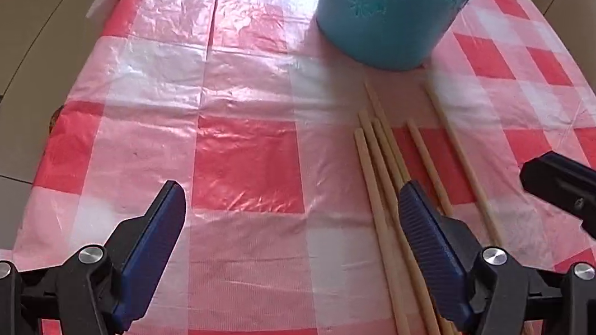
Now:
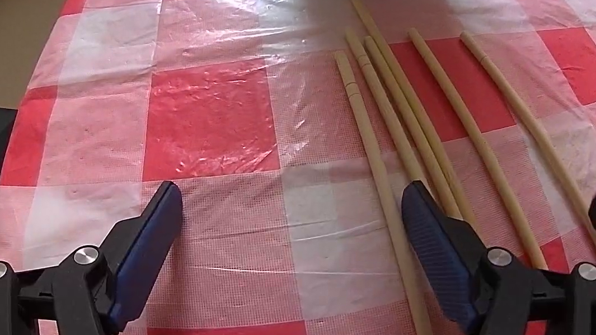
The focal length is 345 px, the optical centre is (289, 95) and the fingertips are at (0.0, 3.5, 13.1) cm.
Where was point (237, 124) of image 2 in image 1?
[271, 173]
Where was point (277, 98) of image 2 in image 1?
[304, 157]
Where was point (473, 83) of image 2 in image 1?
[448, 167]
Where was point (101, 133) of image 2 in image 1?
[150, 160]
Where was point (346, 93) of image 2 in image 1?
[359, 162]
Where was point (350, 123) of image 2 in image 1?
[359, 185]
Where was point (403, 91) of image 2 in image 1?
[398, 166]
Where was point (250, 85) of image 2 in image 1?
[283, 143]
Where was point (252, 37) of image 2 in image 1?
[285, 102]
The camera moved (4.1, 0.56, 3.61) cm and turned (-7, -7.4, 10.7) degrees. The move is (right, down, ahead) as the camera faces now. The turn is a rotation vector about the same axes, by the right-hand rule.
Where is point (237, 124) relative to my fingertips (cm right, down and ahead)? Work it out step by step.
Match in image 1: (271, 173)
Lens distortion: small
With the camera's turn undone = (271, 173) rotated by (7, 7.4, -10.7) degrees = (326, 128)
Disparity in x = 326 - 237 = 89 px
Pixels from centre = 326 - 289 = 37 px
Depth = (focal length * move right - pixels from centre * move ahead) / disparity = (345 * 4.1 - 37 * 3.61) / 89 = (1414.5 - 133.57) / 89 = 1280.93 / 89 = 14.4 cm
Right of the camera = (x - centre x) * depth / focal length = (237 - 289) * 14.4 / 345 = -2.2 cm
Down from the camera = (y - centre y) * depth / focal length = (124 - 95) * 14.4 / 345 = 1.2 cm
Offset = (right, down, depth) - fingertips = (-2.2, 1.2, 14.4) - (0.0, 3.5, 13.1) = (-2.2, -2.3, 1.3) cm
If I closed now, would that point be between the fingertips? no
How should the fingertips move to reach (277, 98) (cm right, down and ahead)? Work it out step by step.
Match in image 1: (304, 157)
Lens distortion: small
With the camera's turn undone = (304, 157) rotated by (7, 7.4, -10.7) degrees = (356, 107)
Disparity in x = 356 - 277 = 79 px
Pixels from centre = 356 - 289 = 67 px
Depth = (focal length * move right - pixels from centre * move ahead) / disparity = (345 * 4.1 - 67 * 3.61) / 79 = (1414.5 - 241.87) / 79 = 1172.63 / 79 = 14.8 cm
Right of the camera = (x - centre x) * depth / focal length = (277 - 289) * 14.8 / 345 = -0.5 cm
Down from the camera = (y - centre y) * depth / focal length = (98 - 95) * 14.8 / 345 = 0.1 cm
Offset = (right, down, depth) - fingertips = (-0.5, 0.1, 14.8) - (0.0, 3.5, 13.1) = (-0.5, -3.4, 1.7) cm
If I closed now, would that point be between the fingertips? no
